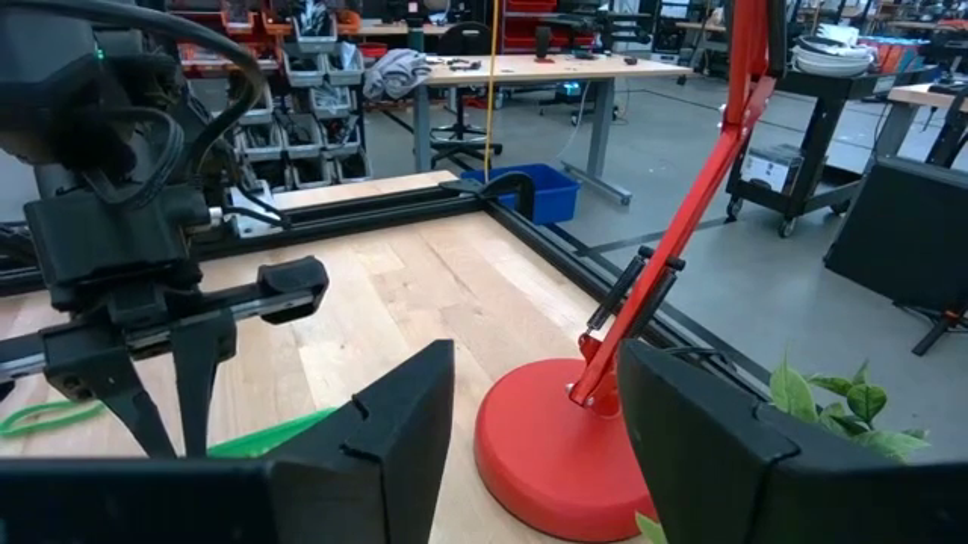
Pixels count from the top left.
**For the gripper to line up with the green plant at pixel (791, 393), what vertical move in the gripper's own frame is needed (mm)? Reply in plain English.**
57 mm down in the wrist view.

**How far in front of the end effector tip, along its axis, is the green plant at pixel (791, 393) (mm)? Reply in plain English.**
Close to 69 mm.

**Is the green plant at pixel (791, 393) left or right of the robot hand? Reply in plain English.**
I'm going with right.

